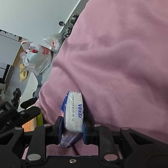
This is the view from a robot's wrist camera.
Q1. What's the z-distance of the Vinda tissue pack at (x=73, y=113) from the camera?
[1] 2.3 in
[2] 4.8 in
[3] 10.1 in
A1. [2] 4.8 in

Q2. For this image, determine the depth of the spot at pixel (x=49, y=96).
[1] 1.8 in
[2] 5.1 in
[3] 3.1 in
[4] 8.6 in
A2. [4] 8.6 in

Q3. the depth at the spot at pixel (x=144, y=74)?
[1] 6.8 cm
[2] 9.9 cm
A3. [2] 9.9 cm

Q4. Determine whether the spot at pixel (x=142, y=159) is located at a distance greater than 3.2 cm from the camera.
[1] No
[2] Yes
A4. [2] Yes

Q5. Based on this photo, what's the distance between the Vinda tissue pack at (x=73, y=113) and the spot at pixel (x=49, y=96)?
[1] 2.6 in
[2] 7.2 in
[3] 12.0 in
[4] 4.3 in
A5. [4] 4.3 in

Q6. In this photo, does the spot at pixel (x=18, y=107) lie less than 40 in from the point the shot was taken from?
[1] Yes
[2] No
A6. [2] No

